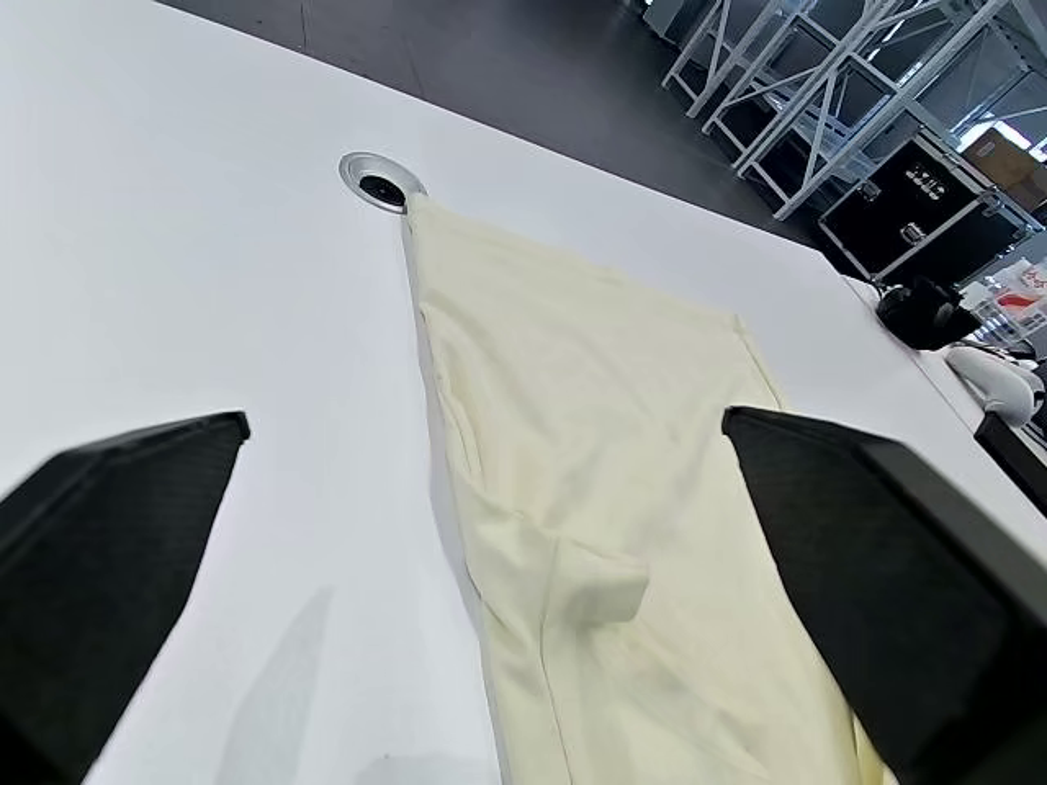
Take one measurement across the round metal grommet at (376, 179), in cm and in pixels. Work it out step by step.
True size ≈ 4.9 cm
Edges: (342, 158), (406, 197)
Size in the image = √((406 − 342)² + (197 − 158)²) = 75 px
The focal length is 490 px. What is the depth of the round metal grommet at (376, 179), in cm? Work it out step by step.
Distance from the camera = focal length × true size / size in the image = 490 × 4.9 / 75 = 32.0 cm
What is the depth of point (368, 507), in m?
0.20
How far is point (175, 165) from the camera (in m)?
0.27
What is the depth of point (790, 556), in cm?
7.8
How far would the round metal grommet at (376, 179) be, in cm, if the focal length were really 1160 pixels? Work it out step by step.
Distance from the camera = focal length × true size / size in the image = 1160 × 4.9 / 75 = 75.8 cm
